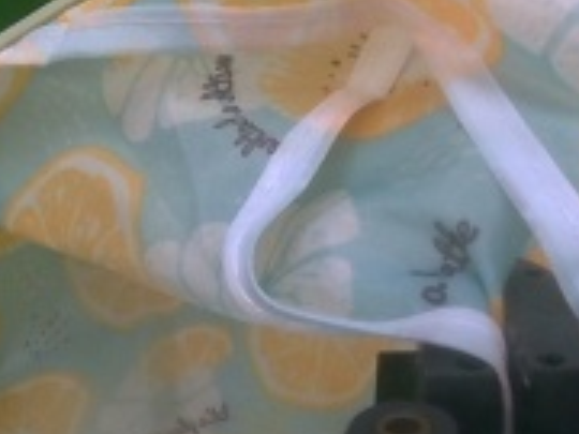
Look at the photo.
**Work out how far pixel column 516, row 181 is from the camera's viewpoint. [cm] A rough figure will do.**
13

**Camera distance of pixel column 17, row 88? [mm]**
169

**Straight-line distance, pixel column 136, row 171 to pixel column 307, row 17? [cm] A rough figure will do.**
5

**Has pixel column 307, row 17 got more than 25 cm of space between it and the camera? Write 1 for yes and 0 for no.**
0

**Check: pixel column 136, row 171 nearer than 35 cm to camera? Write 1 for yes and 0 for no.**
1

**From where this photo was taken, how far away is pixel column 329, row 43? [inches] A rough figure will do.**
7

